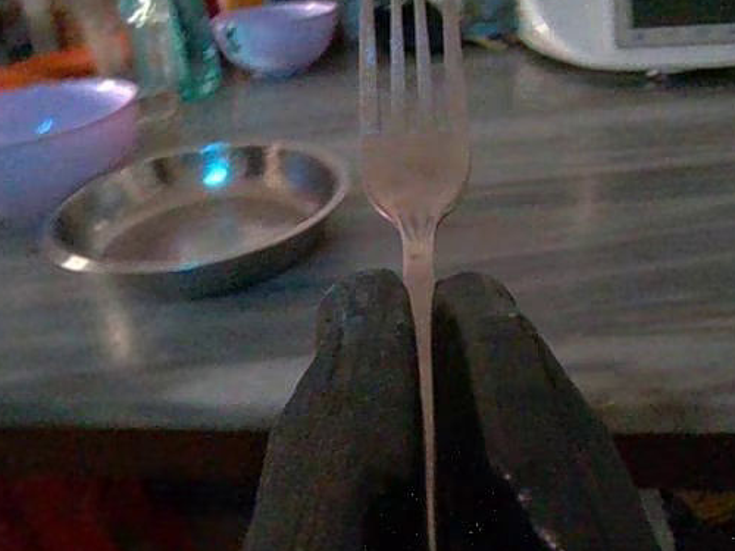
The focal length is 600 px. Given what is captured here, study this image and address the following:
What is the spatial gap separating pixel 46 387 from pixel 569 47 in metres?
0.470

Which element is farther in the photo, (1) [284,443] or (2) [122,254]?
(2) [122,254]

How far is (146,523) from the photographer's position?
0.785 meters

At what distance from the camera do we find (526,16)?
0.528 meters

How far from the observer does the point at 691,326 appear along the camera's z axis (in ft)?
0.748

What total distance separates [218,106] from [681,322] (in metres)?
0.458

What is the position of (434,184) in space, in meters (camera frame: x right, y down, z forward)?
(0.013, -0.018, 0.121)

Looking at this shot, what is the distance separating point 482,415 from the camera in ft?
0.209

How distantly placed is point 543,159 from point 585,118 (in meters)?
0.094

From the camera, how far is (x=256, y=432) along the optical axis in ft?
0.707

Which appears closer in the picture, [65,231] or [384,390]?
[384,390]

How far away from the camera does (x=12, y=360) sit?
243 mm

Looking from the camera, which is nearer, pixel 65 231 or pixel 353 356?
pixel 353 356

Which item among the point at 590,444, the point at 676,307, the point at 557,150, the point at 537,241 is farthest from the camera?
the point at 557,150

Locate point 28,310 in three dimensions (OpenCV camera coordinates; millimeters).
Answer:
(-157, 16, 274)

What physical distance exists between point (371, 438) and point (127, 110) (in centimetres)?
35.4

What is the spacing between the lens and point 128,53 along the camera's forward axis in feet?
1.612

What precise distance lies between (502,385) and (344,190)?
0.765 feet

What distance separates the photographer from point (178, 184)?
353 millimetres

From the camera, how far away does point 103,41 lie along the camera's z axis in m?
0.485

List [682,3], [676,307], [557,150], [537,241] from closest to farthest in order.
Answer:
1. [676,307]
2. [537,241]
3. [557,150]
4. [682,3]

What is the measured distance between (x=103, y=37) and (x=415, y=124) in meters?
0.451

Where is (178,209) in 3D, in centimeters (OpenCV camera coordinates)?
(-10.8, -3.8, 34.0)
